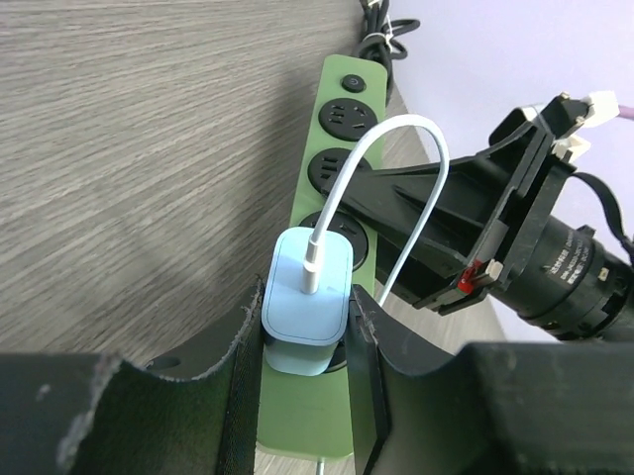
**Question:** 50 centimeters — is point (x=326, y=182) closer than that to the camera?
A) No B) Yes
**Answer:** B

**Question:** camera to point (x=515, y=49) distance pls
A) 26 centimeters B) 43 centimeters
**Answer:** B

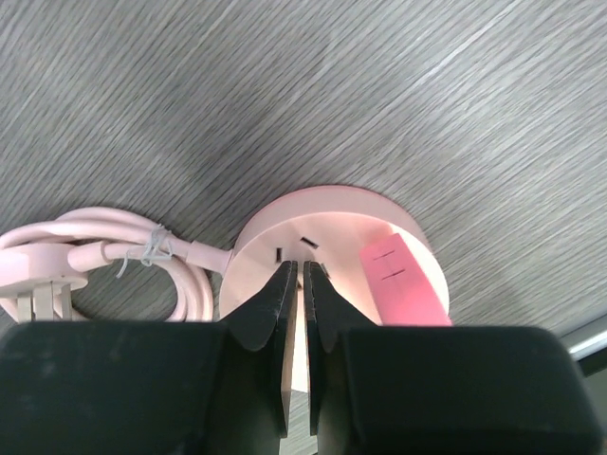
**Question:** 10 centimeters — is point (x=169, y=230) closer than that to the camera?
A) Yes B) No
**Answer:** B

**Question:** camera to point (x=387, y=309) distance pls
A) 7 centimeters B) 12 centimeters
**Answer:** B

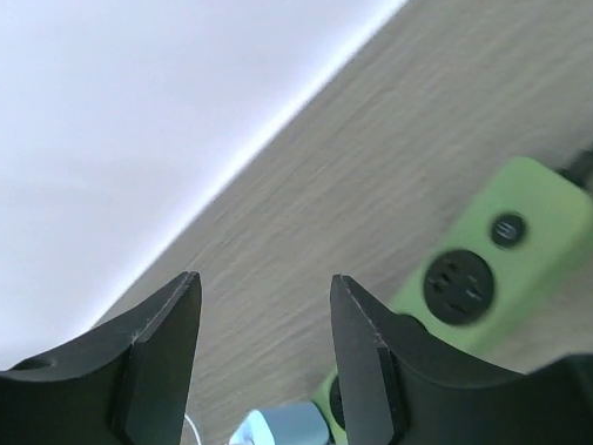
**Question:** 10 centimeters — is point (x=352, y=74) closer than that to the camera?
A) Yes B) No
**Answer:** B

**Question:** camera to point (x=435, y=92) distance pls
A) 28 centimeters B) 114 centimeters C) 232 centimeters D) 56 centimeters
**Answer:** A

